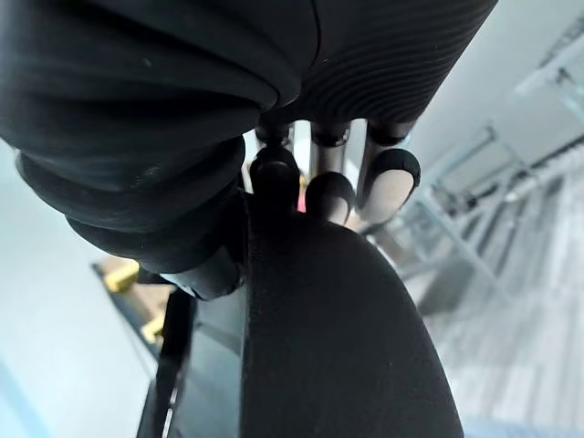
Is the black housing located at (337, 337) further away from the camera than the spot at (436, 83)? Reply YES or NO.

NO.

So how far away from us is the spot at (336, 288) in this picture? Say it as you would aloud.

Sixty-five millimetres.

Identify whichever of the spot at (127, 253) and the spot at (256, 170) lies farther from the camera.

The spot at (256, 170).

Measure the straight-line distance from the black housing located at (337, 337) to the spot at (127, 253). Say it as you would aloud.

Fifty-four millimetres.

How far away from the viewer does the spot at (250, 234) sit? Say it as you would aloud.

Seventy-five millimetres.

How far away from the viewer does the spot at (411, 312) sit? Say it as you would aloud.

Sixty-nine millimetres.

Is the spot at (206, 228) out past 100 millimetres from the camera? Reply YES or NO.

NO.

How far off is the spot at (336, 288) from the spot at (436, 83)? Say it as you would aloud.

Seventy-two millimetres.

